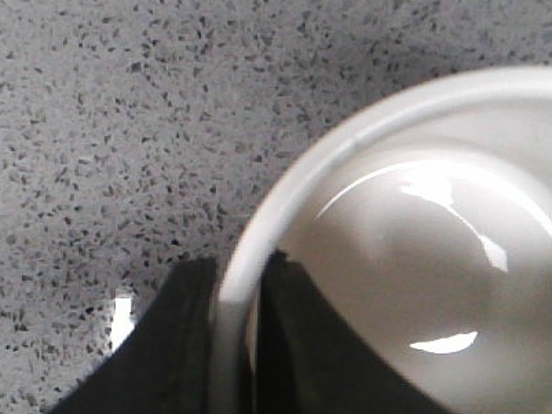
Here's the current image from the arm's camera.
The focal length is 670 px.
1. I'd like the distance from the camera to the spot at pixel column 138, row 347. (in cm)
~9.0 centimetres
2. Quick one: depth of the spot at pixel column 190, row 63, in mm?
~189 millimetres
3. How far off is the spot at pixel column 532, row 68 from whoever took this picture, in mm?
~108 millimetres
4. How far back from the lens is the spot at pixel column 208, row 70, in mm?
~189 millimetres
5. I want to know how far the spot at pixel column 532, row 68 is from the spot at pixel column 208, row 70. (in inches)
~4.0 inches
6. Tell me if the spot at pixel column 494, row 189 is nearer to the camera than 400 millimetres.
yep
